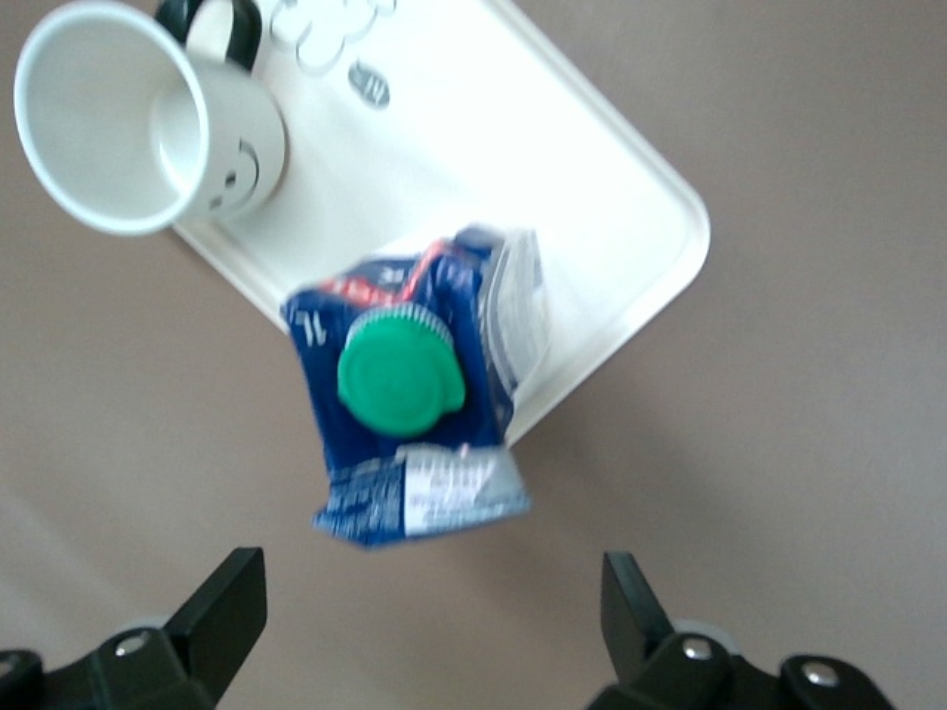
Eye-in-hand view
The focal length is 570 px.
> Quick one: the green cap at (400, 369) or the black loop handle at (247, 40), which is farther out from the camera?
The black loop handle
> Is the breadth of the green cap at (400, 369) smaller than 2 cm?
No
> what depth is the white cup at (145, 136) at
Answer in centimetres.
~32.7 cm
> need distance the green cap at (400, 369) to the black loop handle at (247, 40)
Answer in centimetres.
~24.5 cm
